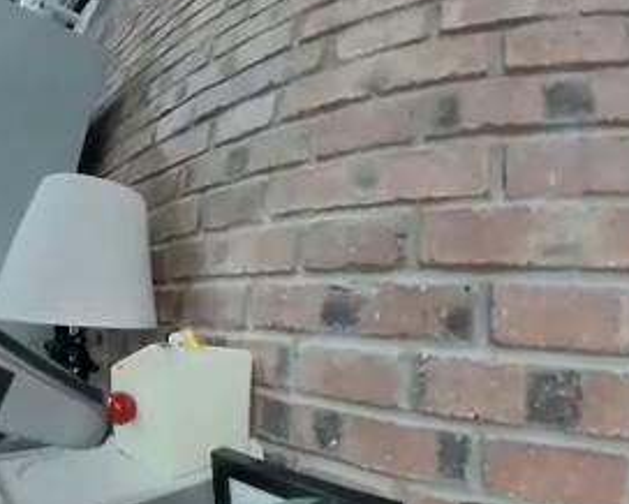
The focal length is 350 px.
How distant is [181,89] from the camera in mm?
600

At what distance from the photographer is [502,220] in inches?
9.48

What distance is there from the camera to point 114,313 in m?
0.37

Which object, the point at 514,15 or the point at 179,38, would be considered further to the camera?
the point at 179,38

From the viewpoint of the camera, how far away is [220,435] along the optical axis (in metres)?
0.30

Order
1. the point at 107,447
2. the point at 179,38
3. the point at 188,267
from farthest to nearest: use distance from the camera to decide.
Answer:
1. the point at 179,38
2. the point at 188,267
3. the point at 107,447

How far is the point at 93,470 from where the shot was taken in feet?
0.83

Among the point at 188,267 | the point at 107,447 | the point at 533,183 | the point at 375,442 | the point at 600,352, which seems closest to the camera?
the point at 600,352

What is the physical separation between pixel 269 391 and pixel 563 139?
35.2 centimetres

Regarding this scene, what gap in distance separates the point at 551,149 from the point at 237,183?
341mm

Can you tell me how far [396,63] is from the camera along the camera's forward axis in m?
0.34

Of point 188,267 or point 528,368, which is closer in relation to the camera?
point 528,368

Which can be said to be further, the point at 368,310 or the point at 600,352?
the point at 368,310

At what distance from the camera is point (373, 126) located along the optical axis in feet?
1.10

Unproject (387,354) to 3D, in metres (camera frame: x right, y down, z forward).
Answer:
(0.058, 0.084, 0.274)

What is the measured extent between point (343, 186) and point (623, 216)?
23.9 centimetres

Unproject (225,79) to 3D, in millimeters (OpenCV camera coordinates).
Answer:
(-135, -253, 519)

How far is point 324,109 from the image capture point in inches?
14.93

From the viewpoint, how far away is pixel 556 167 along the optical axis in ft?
0.74

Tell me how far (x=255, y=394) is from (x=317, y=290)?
0.441 ft

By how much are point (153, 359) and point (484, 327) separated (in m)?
0.31

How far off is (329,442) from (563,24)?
435mm

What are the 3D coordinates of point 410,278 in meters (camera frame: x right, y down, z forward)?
(0.077, 0.020, 0.278)
